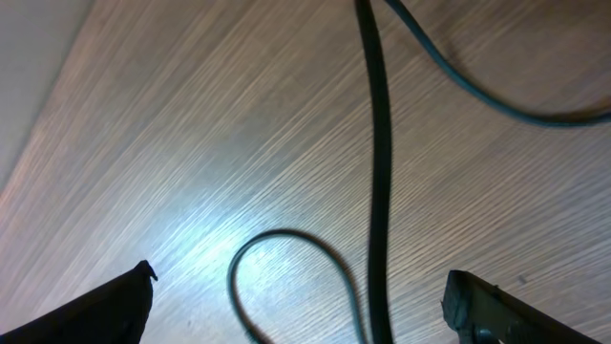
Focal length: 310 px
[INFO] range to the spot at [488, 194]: 21.6 cm
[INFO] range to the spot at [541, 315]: 6.6 cm
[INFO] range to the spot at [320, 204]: 25.9 cm
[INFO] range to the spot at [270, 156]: 26.6 cm
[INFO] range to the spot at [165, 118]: 29.5 cm
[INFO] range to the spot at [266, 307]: 29.9 cm
